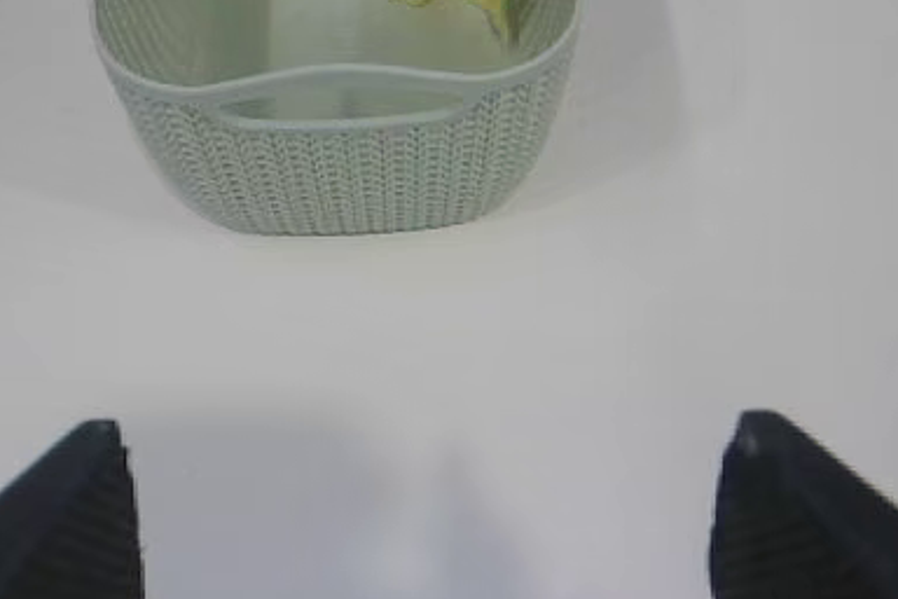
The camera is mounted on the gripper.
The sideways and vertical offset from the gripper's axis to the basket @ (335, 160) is 2 cm left and 6 cm down.
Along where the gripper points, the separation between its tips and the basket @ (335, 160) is 23 cm.
